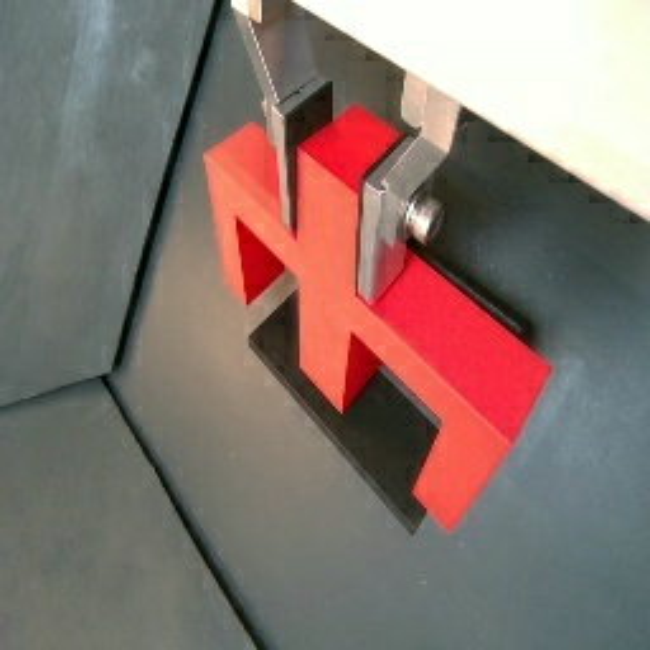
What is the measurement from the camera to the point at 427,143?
10.9cm

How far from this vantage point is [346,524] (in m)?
0.24

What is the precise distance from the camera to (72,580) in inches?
11.70

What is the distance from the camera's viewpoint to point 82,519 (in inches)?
12.51

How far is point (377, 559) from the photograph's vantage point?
0.23m

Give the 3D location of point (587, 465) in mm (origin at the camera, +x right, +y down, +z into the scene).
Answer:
(120, 47, 175)

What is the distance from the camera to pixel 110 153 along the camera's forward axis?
0.31 metres

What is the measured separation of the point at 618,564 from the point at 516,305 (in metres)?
0.09

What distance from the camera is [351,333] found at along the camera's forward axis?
0.523ft

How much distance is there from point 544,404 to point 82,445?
0.36 meters

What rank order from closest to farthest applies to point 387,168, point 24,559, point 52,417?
point 387,168 < point 24,559 < point 52,417

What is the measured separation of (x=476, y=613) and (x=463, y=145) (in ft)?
0.59

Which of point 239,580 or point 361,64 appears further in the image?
point 239,580

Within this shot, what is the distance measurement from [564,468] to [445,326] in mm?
94

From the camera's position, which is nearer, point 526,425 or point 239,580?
point 526,425

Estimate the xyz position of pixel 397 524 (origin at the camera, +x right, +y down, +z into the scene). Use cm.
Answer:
(4.5, 8.5, 22.4)

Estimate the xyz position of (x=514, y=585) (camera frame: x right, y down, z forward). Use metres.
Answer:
(0.096, 0.096, 0.192)

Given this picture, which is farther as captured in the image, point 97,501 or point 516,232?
point 97,501

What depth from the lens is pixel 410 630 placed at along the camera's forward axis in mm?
221

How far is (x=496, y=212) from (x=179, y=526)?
28.2 centimetres

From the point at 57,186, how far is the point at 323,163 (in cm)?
27.9

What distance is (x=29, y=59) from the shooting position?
283mm

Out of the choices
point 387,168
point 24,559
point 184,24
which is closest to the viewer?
point 387,168
